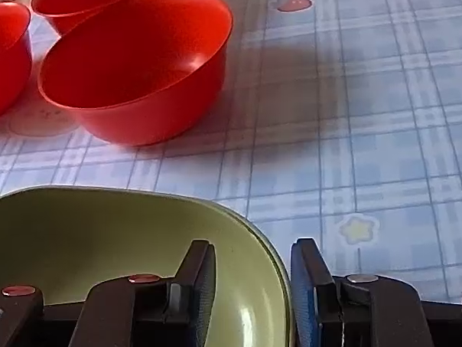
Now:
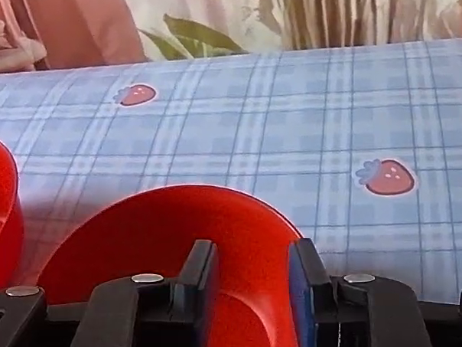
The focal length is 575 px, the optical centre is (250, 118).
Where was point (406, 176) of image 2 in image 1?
[306, 1]
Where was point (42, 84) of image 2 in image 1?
hidden
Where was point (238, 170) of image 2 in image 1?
hidden
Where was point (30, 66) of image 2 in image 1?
hidden
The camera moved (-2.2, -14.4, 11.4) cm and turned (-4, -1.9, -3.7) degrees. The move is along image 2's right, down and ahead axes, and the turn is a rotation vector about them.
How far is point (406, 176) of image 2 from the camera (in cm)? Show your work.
Match in image 1: (306, 1)
Lens distortion: too large to triangulate
Depth ≈ 29.9 cm
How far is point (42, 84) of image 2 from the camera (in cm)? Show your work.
Match in image 1: hidden, so can't triangulate
Depth ≈ 43.3 cm
